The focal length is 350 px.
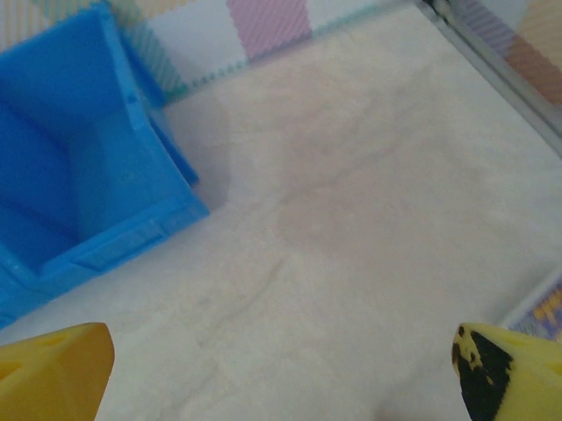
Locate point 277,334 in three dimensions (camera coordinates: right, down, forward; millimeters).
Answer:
(0, 93, 261)

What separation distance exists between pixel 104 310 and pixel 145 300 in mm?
40

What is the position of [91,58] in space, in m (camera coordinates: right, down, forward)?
(-0.199, -0.165, 0.367)

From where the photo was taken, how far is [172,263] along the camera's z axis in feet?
1.020

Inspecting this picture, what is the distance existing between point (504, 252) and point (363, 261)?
0.101m

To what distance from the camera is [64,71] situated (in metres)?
0.367

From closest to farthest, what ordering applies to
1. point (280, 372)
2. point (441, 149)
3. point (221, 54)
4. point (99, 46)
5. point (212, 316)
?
point (280, 372) → point (212, 316) → point (441, 149) → point (99, 46) → point (221, 54)

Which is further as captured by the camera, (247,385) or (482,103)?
(482,103)

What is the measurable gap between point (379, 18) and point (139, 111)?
308mm

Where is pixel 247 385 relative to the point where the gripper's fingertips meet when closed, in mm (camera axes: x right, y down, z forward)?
(-23, 91, 156)

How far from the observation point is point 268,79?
39.6cm

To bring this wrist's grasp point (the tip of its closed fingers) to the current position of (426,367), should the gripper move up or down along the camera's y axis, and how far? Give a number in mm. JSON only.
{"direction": "down", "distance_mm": 69}

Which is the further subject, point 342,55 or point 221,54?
point 221,54

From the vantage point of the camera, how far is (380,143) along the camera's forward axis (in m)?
0.319

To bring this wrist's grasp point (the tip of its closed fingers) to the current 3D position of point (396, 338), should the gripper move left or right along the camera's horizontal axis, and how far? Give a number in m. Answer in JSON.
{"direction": "right", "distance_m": 0.082}

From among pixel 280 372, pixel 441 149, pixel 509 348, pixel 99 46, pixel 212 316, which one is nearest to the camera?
pixel 509 348

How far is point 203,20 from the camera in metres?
0.390

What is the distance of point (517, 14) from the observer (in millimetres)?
348

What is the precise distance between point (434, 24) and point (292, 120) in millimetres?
194

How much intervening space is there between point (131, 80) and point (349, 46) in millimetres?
247

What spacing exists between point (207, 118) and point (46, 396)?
351mm

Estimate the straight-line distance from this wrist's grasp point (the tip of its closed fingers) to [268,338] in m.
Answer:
0.179

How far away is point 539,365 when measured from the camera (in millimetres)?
66

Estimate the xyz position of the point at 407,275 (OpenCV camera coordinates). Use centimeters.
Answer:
(9.8, 4.8, 25.9)

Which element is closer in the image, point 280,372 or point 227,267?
point 280,372

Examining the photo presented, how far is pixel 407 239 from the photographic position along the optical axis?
272mm

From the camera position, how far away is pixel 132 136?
39.8 cm
